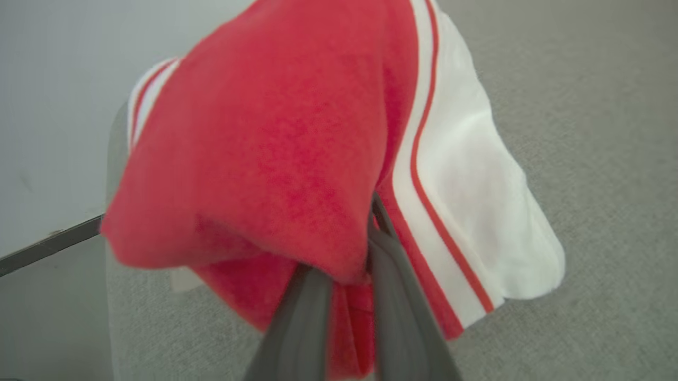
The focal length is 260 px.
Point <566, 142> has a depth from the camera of 17.6cm.
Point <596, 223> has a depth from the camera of 14.7cm.
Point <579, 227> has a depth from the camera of 14.7cm.
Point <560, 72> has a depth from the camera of 20.9cm.
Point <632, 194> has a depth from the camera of 15.3cm.
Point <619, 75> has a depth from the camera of 20.4cm.
